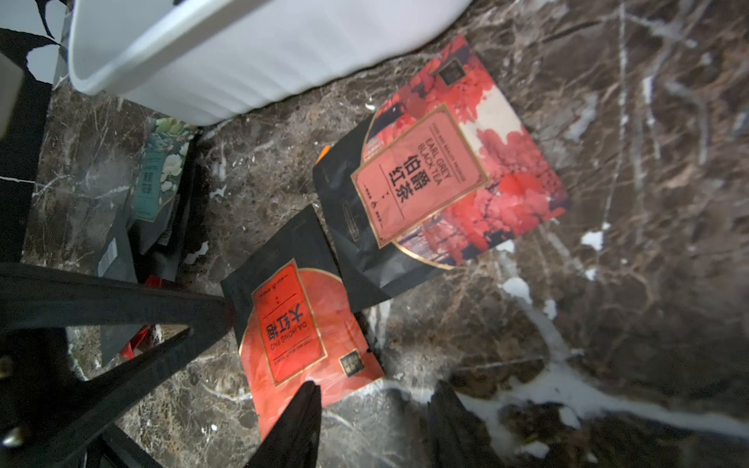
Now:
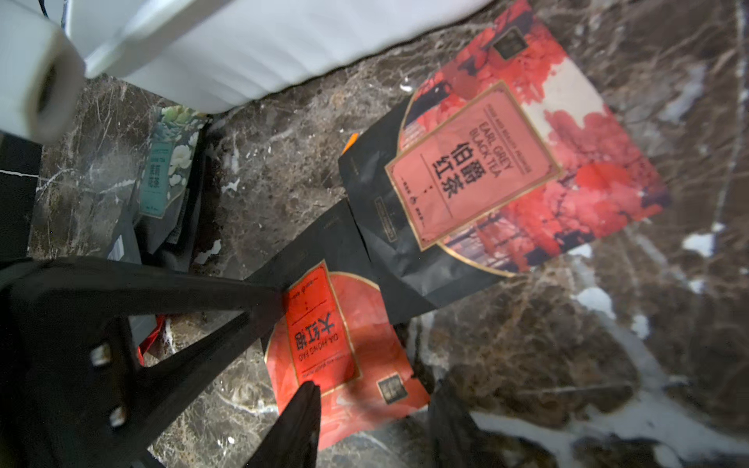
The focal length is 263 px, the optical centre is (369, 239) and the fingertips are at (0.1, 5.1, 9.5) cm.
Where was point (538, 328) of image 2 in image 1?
[472, 313]
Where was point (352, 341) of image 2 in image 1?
[318, 327]
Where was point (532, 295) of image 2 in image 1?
[468, 285]
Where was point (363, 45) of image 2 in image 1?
[332, 70]
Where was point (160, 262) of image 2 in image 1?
[152, 262]
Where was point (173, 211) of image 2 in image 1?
[164, 215]
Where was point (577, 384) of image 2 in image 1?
[502, 360]
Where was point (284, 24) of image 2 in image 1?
[261, 52]
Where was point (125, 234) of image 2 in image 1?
[118, 237]
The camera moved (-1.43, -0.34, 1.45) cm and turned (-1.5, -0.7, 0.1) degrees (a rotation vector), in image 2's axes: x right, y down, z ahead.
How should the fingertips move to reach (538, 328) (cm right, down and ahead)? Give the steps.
Match in image 1: (472, 313)
Lens distortion: small
With the camera's turn undone = (472, 313) rotated by (1.5, 0.7, -0.1) degrees = (475, 306)
Shift in x = 475 - 538 = -63 px
Pixels from centre = 475 - 369 = 106 px
Depth = (focal length * move right - pixels from centre * move ahead) / shift = (263 * (-1.43) - 106 * 1.45) / (-63) = (-376.09 - 153.7) / (-63) = -529.79 / (-63) = 8.4 cm
Right of the camera = (x - centre x) * depth / focal length = (538 - 369) * 8.4 / 263 = 5.4 cm
Down from the camera = (y - centre y) * depth / focal length = (328 - 239) * 8.4 / 263 = 2.8 cm
From the fingertips = (right, down, depth) - fingertips = (5.4, 2.8, 8.4) - (0.1, 5.1, 9.5) = (5.3, -2.3, -1.1) cm
Is that point where the fingertips would close? no
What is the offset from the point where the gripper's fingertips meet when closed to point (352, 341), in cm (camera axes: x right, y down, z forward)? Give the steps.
Match in image 1: (318, 327)
Lens distortion: small
With the camera's turn undone = (318, 327) rotated by (1.5, 0.7, -0.1) degrees = (322, 319)
Shift in x = 322 - 352 = -30 px
Pixels from centre = 322 - 369 = -47 px
Depth = (focal length * move right - pixels from centre * move ahead) / shift = (263 * (-1.43) - (-47) * 1.45) / (-30) = (-376.09 - (-68.15)) / (-30) = -307.94 / (-30) = 10.3 cm
Right of the camera ~ -0.7 cm
Down from the camera ~ 3.7 cm
From the fingertips = (right, down, depth) - fingertips = (-0.7, 3.7, 10.3) - (0.1, 5.1, 9.5) = (-0.8, -1.4, 0.8) cm
Is that point where the fingertips would close? maybe
